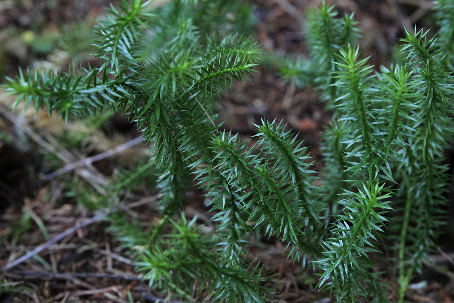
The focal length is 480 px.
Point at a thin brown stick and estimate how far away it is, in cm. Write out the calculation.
Pixel: (70, 275)
Endpoints: (6, 274), (141, 278)
Apparent size = sqrt((141 - 6)^2 + (278 - 274)^2) = 135 px
Physical size ≈ 4.5 cm
Depth = focal length * physical size / apparent size = 480 * 4.5 / 135 = 16.0 cm
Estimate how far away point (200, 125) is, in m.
0.122
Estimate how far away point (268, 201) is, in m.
0.124
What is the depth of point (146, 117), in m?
0.120
